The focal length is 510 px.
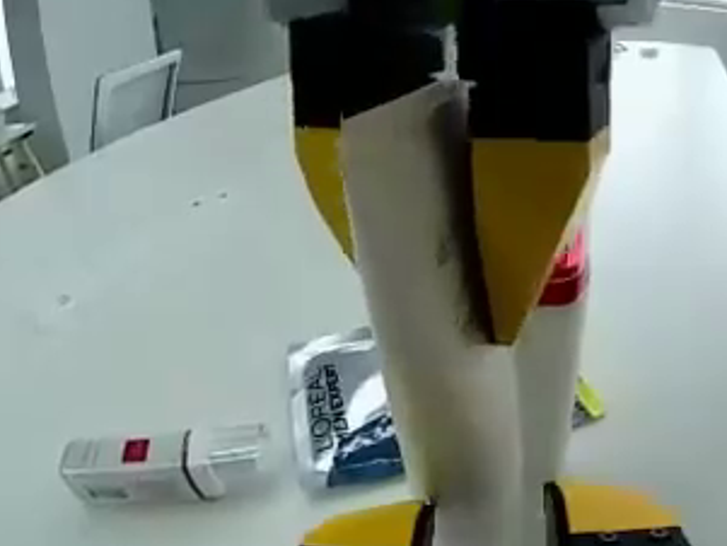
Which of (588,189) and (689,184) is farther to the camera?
(689,184)

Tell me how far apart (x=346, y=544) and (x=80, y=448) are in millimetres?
219

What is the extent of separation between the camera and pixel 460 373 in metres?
0.107

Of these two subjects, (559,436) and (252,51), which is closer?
(559,436)

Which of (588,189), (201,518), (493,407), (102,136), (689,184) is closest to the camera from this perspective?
(588,189)

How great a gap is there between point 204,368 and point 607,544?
0.969 ft

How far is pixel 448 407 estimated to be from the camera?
0.110m

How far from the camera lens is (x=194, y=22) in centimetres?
297.9

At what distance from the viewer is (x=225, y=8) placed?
111.07 inches

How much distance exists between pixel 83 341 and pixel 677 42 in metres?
2.363

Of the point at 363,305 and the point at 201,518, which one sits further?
the point at 363,305

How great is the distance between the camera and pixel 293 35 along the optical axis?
3.83 inches

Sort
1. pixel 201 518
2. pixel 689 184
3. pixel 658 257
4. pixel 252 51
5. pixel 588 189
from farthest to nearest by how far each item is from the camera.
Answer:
pixel 252 51, pixel 689 184, pixel 658 257, pixel 201 518, pixel 588 189

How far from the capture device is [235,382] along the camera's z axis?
310 millimetres

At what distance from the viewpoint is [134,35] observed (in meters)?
2.481

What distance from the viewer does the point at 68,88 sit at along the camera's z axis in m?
2.220

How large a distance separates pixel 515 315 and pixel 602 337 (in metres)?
0.224

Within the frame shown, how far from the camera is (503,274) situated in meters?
0.093

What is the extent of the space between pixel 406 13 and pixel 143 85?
4.295 ft

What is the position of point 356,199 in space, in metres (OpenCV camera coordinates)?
(-0.001, -0.012, 0.086)

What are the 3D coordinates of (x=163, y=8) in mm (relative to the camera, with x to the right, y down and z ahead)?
(-1495, -1782, 3038)

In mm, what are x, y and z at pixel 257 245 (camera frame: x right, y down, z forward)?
(-99, -25, 466)

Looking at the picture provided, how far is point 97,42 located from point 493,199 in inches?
115.15
